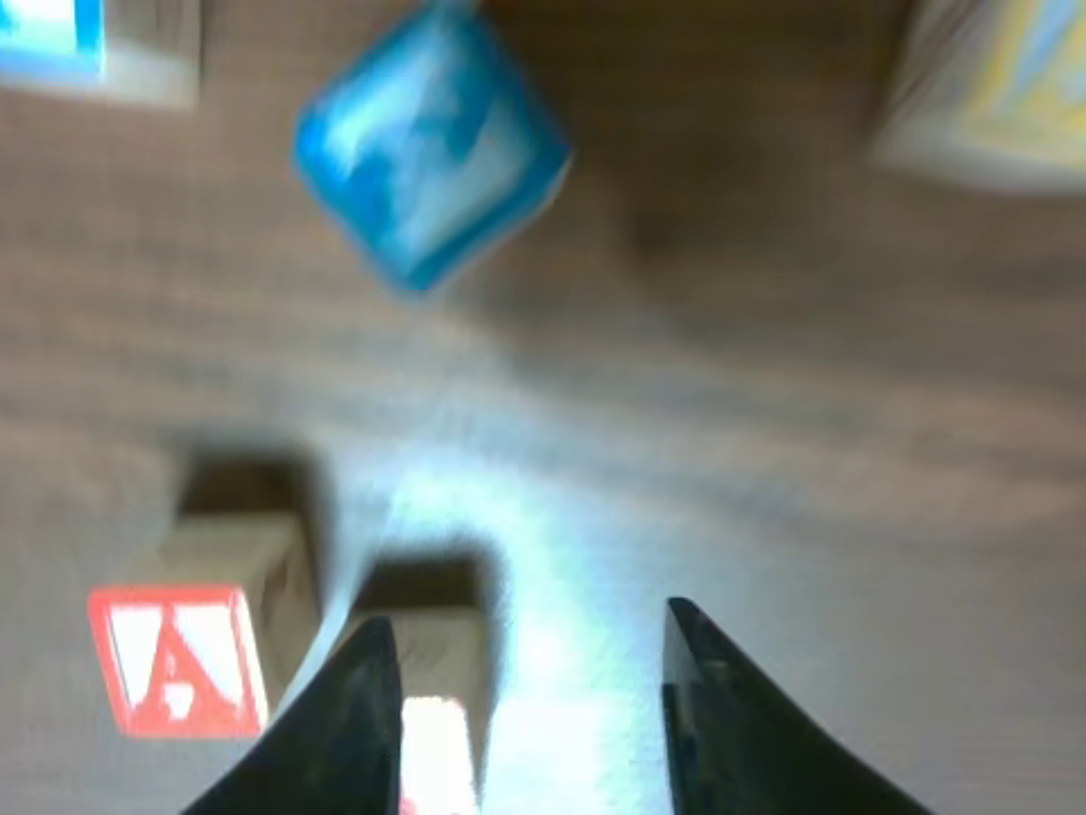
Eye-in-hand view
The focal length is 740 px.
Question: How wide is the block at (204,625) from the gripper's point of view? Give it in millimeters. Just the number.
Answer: 41

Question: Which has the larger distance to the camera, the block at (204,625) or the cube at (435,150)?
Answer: block

